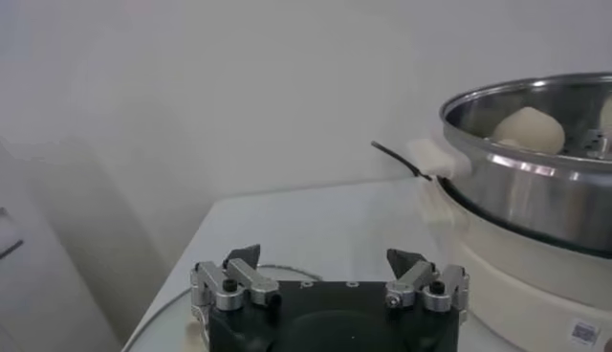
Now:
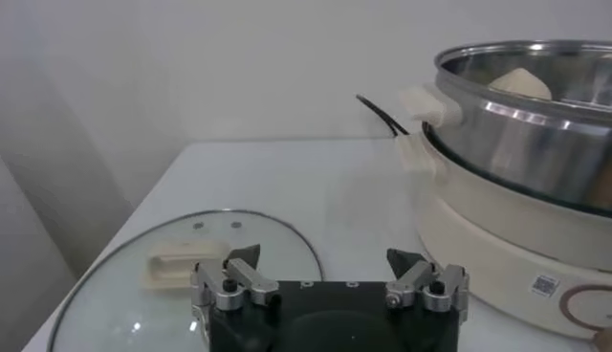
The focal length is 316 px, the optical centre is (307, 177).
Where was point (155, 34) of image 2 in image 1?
[181, 106]
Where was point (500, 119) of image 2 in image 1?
[508, 170]
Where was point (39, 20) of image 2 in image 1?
[83, 107]
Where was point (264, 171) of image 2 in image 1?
[289, 223]
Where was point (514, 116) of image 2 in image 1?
[522, 168]
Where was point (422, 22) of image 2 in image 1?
[426, 66]
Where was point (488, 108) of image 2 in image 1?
[495, 160]
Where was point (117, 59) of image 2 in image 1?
[148, 131]
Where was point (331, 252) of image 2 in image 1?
hidden
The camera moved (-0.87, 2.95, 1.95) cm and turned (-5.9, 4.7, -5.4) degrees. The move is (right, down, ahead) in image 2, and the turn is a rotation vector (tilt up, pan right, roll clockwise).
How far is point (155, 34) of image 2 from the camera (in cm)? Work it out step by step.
In image 1: (181, 106)
Lens distortion: small
With the camera's turn undone = (181, 106) rotated by (5.9, -4.7, 5.4) degrees = (155, 54)
Parallax in y = 54 − 34 = 20 px
Pixels from centre = 54 − 177 = -123 px
Depth = (focal length × move down − pixels from centre × move ahead) ÷ parallax = (316 × 2.95 − (-123) × 1.95) ÷ 20 = (932.2 − (-239.85)) ÷ 20 = 1172.05 ÷ 20 = 58.6 cm
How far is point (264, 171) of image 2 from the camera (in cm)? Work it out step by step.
In image 1: (289, 223)
Lens distortion: small
With the camera's turn undone = (289, 223) rotated by (5.9, -4.7, 5.4) degrees = (260, 187)
Parallax in y = 187 − 171 = 16 px
Pixels from centre = 187 − 177 = 10 px
Depth = (focal length × move down − pixels from centre × move ahead) ÷ parallax = (316 × 2.95 − 10 × 1.95) ÷ 16 = (932.2 − 19.5) ÷ 16 = 912.7 ÷ 16 = 57.0 cm
